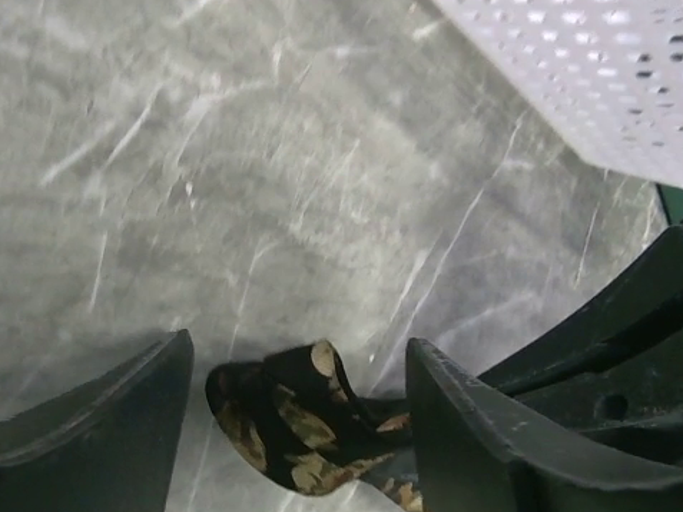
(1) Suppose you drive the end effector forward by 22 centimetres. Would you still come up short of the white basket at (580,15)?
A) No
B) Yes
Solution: A) No
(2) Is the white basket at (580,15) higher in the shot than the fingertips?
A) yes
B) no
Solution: A) yes
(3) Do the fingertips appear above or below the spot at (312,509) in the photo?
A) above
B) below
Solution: A) above
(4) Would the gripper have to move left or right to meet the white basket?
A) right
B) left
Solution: A) right
